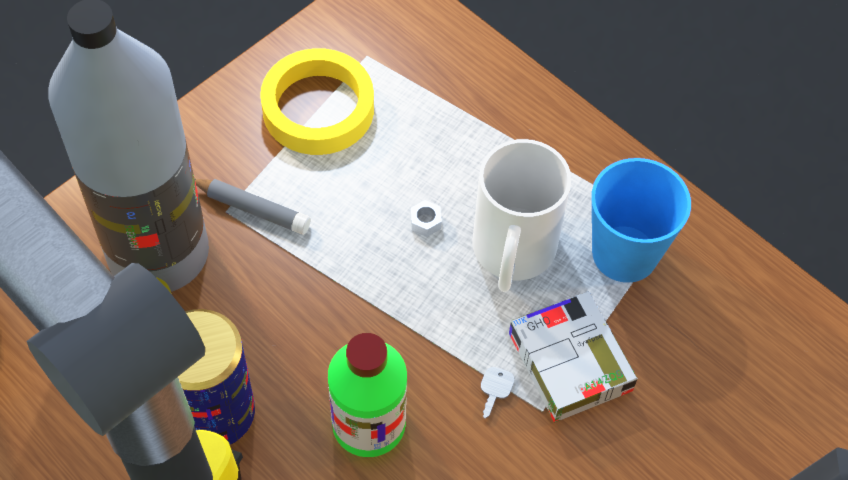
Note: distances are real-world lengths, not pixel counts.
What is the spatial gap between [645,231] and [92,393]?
0.657 metres

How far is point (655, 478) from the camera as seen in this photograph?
1083 mm

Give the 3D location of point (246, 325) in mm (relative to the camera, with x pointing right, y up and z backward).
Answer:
(-149, -72, -1143)

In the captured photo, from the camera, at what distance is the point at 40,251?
2.138 feet

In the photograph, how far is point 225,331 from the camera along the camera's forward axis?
3.294 feet

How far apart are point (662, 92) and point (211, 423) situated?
1.333 m

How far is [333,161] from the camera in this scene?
122.6 cm

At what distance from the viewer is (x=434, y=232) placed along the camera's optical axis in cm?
119.0

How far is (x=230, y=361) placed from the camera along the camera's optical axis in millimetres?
992

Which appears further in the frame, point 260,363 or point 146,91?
point 260,363

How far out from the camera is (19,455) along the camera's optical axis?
1.080m

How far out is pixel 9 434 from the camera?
108.9 cm

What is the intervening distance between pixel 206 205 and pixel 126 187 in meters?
0.192

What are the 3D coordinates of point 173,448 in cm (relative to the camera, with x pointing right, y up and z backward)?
(-12.9, -10.7, -70.3)

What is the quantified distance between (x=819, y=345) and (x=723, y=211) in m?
0.147

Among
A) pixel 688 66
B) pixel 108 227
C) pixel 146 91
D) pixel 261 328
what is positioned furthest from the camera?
pixel 688 66

